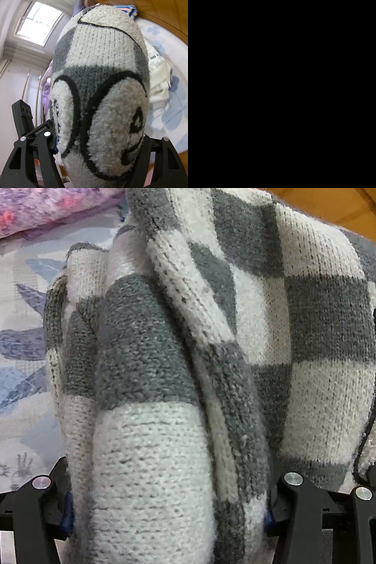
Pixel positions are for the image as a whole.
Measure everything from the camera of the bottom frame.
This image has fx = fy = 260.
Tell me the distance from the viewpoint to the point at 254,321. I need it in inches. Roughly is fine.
Its depth is about 4 in.
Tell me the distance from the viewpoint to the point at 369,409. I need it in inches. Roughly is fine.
Its depth is about 4 in.
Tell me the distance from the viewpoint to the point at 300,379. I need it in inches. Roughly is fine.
Its depth is about 4 in.
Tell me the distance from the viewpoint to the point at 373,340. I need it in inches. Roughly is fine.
Its depth is about 4 in.
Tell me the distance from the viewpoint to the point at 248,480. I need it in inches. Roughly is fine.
Its depth is about 3 in.
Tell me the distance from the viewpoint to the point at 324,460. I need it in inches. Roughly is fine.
Its depth is about 4 in.
